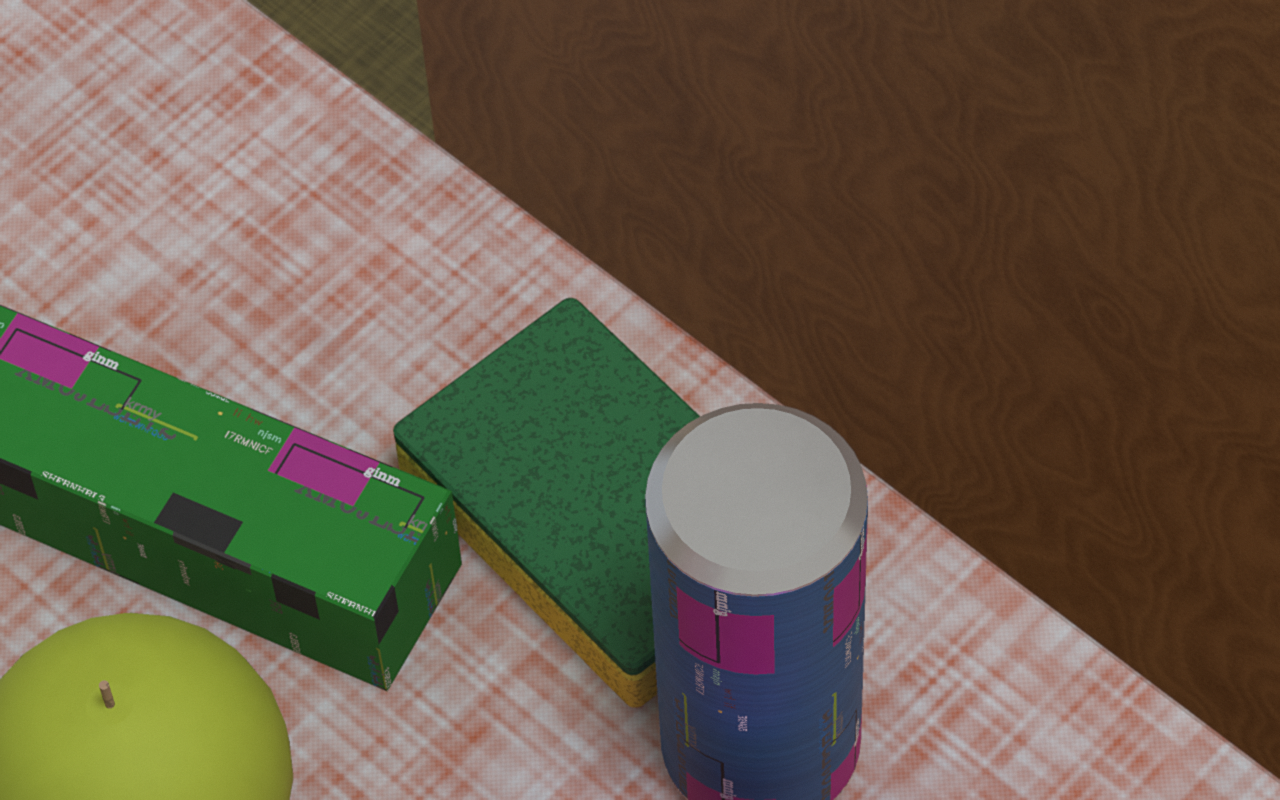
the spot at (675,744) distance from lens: 103.8 centimeters.
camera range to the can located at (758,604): 95.0 centimeters.
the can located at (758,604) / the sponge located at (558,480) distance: 14.8 centimeters.
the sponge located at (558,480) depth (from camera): 108.7 centimeters.
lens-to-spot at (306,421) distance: 112.9 centimeters.
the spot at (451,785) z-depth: 106.7 centimeters.
